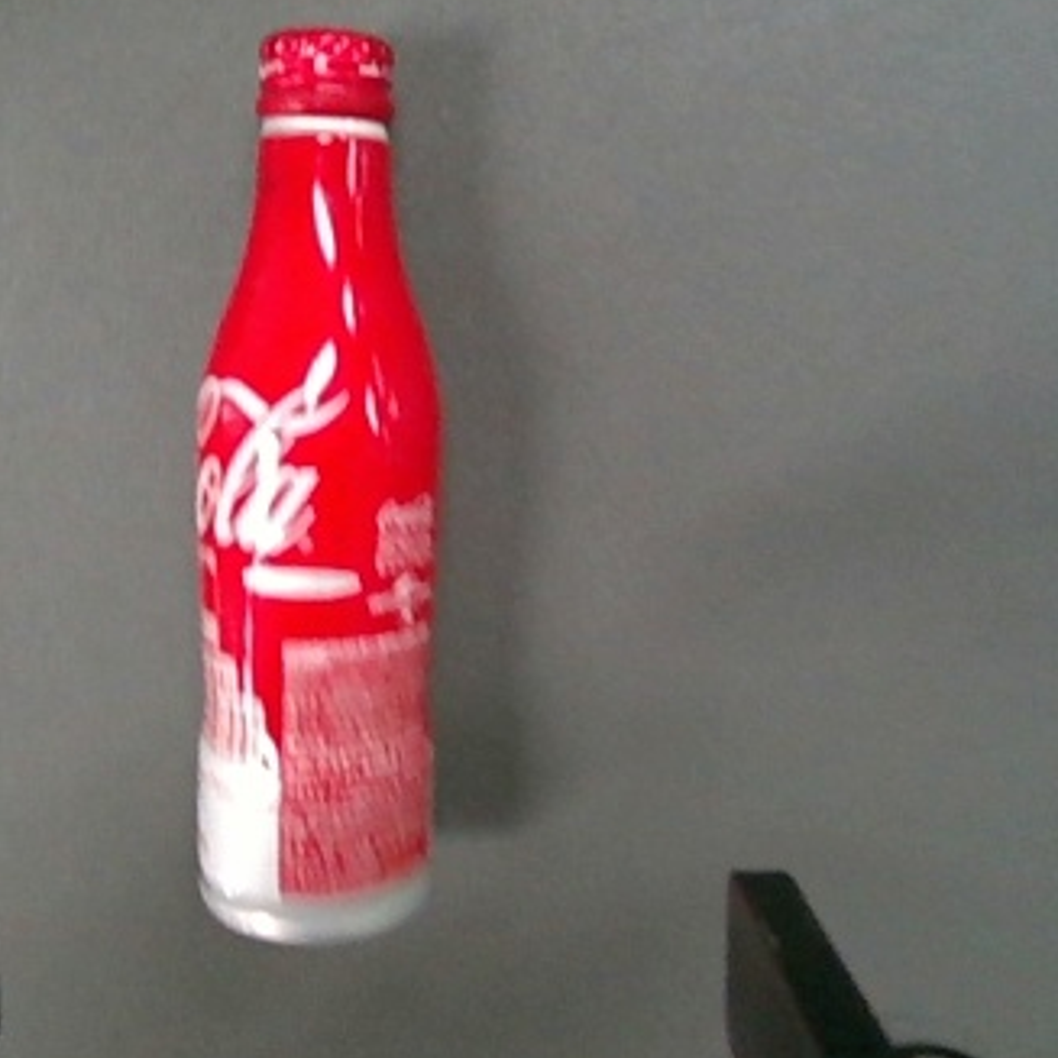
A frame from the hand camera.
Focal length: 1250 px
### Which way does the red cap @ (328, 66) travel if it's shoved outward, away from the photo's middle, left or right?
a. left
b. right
a.

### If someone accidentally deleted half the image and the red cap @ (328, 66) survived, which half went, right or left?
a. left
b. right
b.

